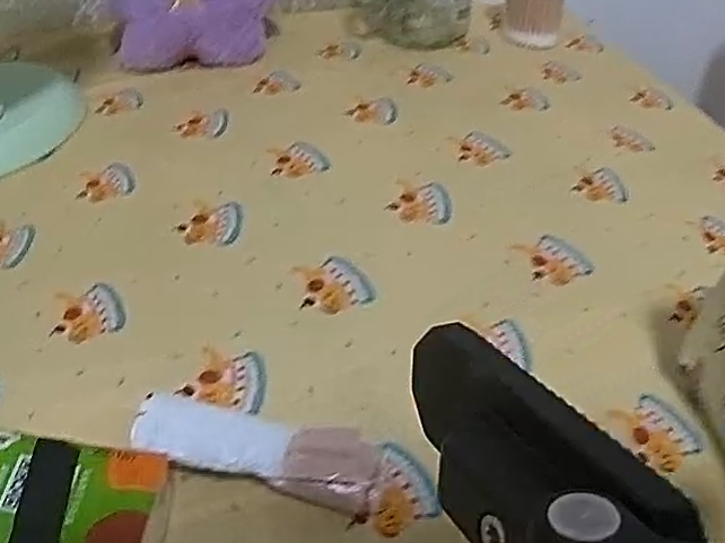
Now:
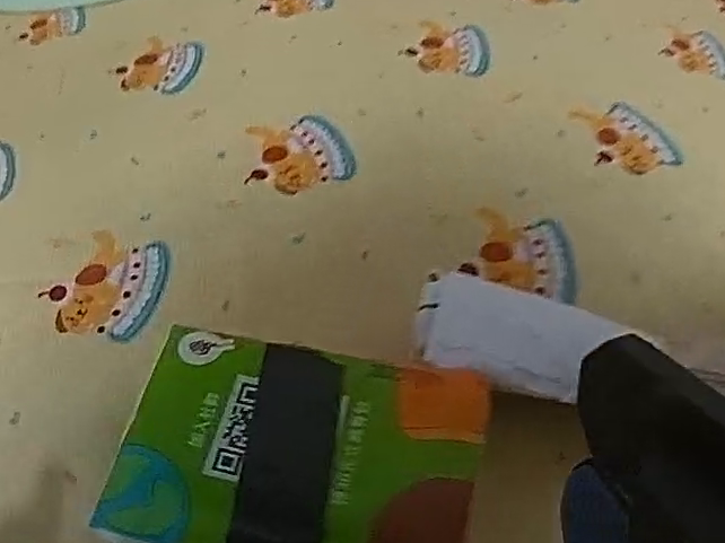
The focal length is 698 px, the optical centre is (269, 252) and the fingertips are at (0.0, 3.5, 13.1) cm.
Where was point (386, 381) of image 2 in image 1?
[103, 457]
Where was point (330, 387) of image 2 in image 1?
[70, 461]
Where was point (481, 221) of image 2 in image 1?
[203, 356]
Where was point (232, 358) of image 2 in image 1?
[17, 445]
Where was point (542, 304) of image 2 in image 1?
[222, 413]
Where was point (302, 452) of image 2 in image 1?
[50, 495]
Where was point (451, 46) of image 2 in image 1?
[213, 221]
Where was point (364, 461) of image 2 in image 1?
[84, 500]
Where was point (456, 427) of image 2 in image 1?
[143, 483]
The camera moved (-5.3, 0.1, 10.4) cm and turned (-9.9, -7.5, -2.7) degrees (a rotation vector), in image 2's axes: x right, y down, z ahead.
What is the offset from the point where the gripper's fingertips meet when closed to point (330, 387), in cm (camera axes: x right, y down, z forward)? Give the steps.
Same point in image 1: (70, 461)
Lens distortion: too large to triangulate
Depth by eye: about 14.2 cm
Right of the camera = (x - centre x) * depth / focal length = (330 - 269) * 14.2 / 698 = 1.2 cm
Down from the camera = (y - centre y) * depth / focal length = (387 - 252) * 14.2 / 698 = 2.7 cm
Offset = (right, down, depth) - fingertips = (1.2, 2.7, 14.2) - (0.0, 3.5, 13.1) = (1.2, -0.8, 1.1) cm
Between the fingers? maybe
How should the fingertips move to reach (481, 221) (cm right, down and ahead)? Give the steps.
Same point in image 1: (203, 356)
Lens distortion: small
Without the rotation = (203, 356) rotated by (9.9, 7.5, 2.7) degrees = (293, 233)
Shift in x = 293 - 481 = -188 px
Pixels from centre = 293 - 269 = 24 px
Depth = (focal length * move right - pixels from centre * move ahead) / shift = (698 * (-5.3) - 24 * 10.4) / (-188) = (-3699.4 - 249.6) / (-188) = -3949 / (-188) = 21.0 cm
Right of the camera: about 6.6 cm
Down from the camera: about -1.0 cm
Offset = (right, down, depth) - fingertips = (6.6, -1.0, 21.0) - (0.0, 3.5, 13.1) = (6.6, -4.5, 7.9) cm
Between the fingers? no
